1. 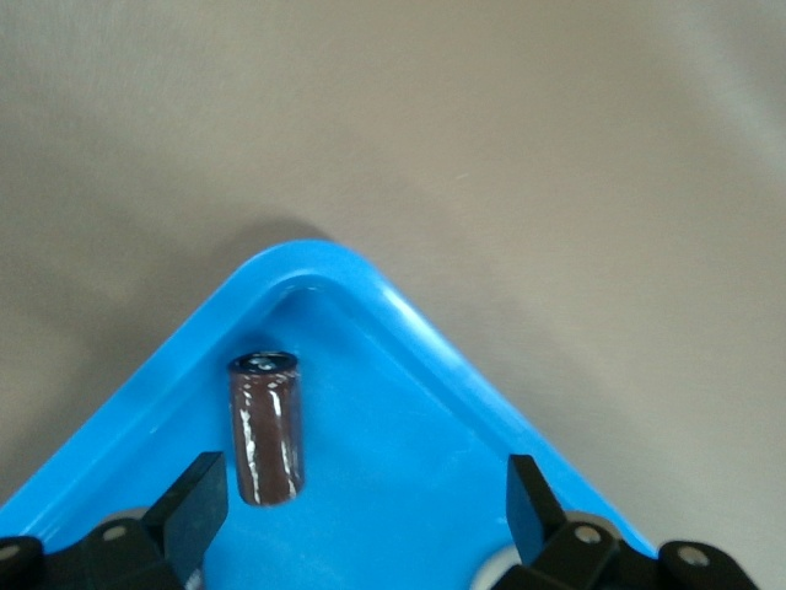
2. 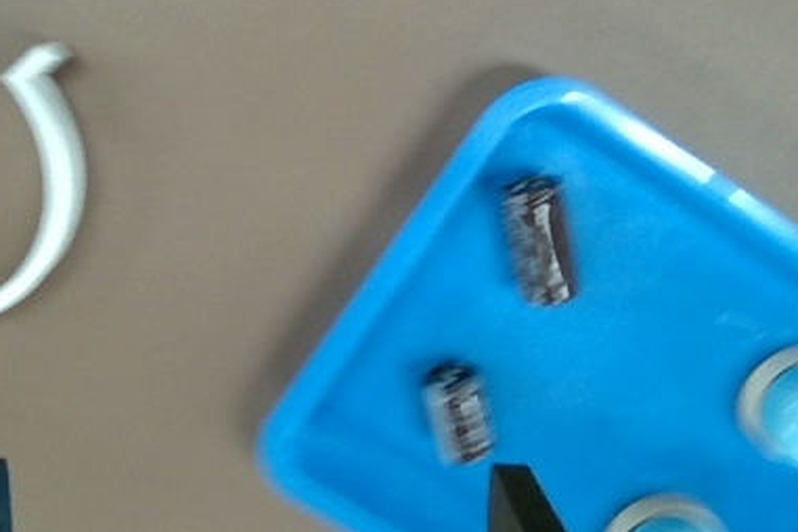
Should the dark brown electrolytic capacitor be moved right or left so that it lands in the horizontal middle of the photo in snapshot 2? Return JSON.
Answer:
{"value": "left"}
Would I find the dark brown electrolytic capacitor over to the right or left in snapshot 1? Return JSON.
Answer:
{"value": "left"}
